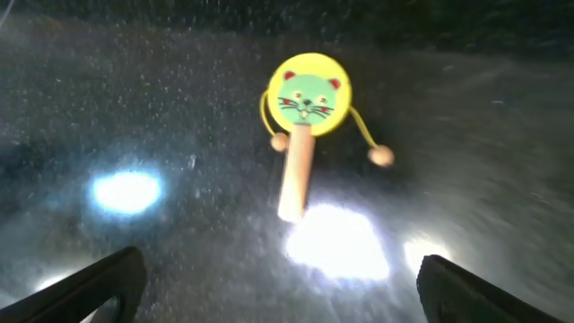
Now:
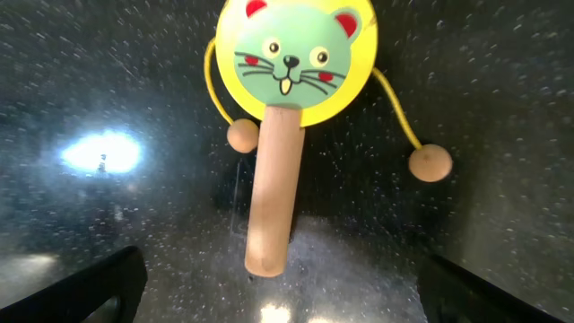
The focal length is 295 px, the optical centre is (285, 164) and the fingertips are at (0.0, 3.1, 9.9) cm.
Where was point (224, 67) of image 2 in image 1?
[272, 105]
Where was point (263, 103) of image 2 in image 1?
[291, 123]
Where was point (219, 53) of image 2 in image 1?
[269, 97]
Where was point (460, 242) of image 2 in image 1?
[406, 202]
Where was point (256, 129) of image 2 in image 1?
[287, 137]
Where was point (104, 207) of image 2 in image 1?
[188, 189]
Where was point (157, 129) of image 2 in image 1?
[228, 140]
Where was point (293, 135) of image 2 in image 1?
[307, 139]
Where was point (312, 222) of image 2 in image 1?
[318, 193]
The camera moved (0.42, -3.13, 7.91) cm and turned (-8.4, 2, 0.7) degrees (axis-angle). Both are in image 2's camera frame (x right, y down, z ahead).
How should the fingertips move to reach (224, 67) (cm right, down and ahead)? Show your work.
Match in image 1: (272, 105)
Lens distortion: small
Without the rotation = (272, 105) rotated by (8.4, -2, -0.7) degrees = (260, 58)
Disparity in x = 260 - 224 = 36 px
Pixels from centre = 260 - 285 = -25 px
Depth = (focal length * move right - pixels from centre * move ahead) / disparity = (295 * 0.42 - (-25) * 7.91) / 36 = (123.9 - (-197.75)) / 36 = 321.65 / 36 = 8.9 cm
Right of the camera = (x - centre x) * depth / focal length = (224 - 285) * 8.9 / 295 = -1.8 cm
Down from the camera = (y - centre y) * depth / focal length = (67 - 164) * 8.9 / 295 = -2.9 cm
Offset = (right, down, depth) - fingertips = (-1.8, -2.9, 8.9) - (0.0, 3.1, 9.9) = (-1.8, -6.0, -1.0) cm
Would the fingertips close on that exact spot? no
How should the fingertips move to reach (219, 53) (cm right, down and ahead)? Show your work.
Match in image 1: (269, 97)
Lens distortion: small
Without the rotation = (269, 97) rotated by (8.4, -2, -0.7) degrees = (257, 50)
Disparity in x = 257 - 219 = 38 px
Pixels from centre = 257 - 285 = -28 px
Depth = (focal length * move right - pixels from centre * move ahead) / disparity = (295 * 0.42 - (-28) * 7.91) / 38 = (123.9 - (-221.48)) / 38 = 345.38 / 38 = 9.1 cm
Right of the camera = (x - centre x) * depth / focal length = (219 - 285) * 9.1 / 295 = -2.0 cm
Down from the camera = (y - centre y) * depth / focal length = (53 - 164) * 9.1 / 295 = -3.4 cm
Offset = (right, down, depth) - fingertips = (-2.0, -3.4, 9.1) - (0.0, 3.1, 9.9) = (-2.0, -6.5, -0.8) cm
Would the fingertips close on that exact spot? no
